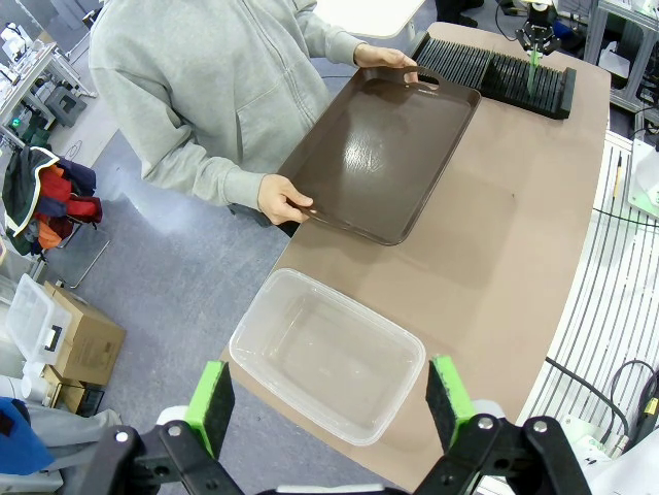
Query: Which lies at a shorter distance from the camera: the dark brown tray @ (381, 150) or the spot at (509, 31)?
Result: dark brown tray @ (381, 150)
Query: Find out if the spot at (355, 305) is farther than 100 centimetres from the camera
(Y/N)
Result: N
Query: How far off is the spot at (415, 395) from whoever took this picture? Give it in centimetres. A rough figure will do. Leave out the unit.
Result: 65
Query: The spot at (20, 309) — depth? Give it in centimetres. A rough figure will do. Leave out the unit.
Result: 163
